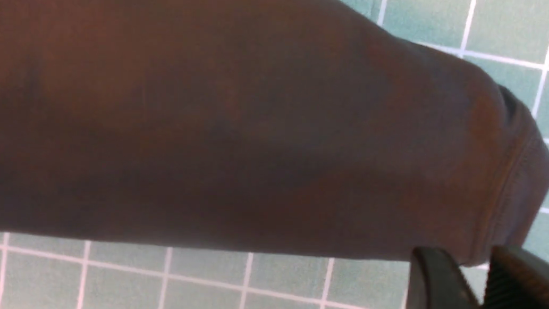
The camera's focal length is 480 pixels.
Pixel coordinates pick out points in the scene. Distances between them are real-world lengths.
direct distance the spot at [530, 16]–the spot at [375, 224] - 14.7 centimeters
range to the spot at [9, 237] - 28.2 centimeters
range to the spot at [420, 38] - 26.5 centimeters
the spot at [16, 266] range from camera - 28.3 centimeters
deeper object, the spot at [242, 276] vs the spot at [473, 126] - the spot at [242, 276]
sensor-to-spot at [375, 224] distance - 24.3 centimeters
